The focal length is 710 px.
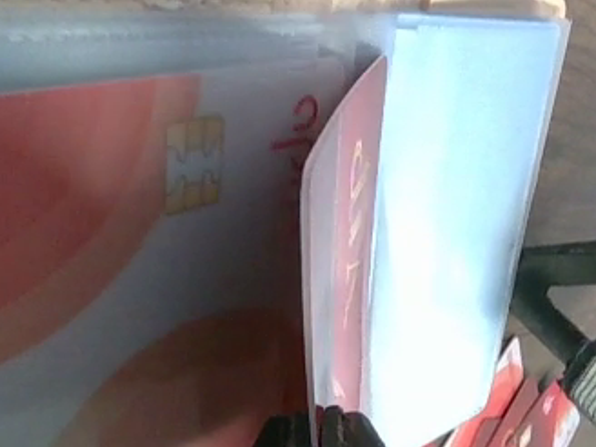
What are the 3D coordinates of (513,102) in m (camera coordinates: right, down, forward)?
(0.046, -0.026, 0.149)

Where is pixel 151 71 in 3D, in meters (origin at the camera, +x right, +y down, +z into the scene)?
(-0.016, -0.017, 0.078)

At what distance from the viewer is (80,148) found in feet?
0.245

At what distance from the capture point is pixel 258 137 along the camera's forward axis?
0.304 ft

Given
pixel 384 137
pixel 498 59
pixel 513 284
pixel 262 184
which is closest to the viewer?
pixel 262 184

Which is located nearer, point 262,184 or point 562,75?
point 262,184

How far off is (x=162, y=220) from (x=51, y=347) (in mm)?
19

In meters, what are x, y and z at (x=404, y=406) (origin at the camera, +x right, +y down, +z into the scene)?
(0.023, 0.039, 0.154)

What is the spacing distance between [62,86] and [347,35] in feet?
0.154

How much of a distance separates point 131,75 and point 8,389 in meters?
0.036

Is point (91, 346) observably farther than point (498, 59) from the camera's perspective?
No

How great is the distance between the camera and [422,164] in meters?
0.129

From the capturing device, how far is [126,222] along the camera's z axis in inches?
3.21

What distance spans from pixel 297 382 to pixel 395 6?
0.064 m

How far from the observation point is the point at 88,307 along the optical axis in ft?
0.268

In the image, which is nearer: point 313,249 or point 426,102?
point 313,249

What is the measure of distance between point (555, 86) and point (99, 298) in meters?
0.130

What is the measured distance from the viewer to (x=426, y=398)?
0.161m

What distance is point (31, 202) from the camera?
0.239 feet

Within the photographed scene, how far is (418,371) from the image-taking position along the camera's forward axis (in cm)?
15.3

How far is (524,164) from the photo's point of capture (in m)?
0.162

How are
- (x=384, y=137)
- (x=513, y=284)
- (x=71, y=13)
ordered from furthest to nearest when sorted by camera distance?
(x=513, y=284)
(x=384, y=137)
(x=71, y=13)

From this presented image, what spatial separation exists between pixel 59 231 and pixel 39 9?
0.023 m
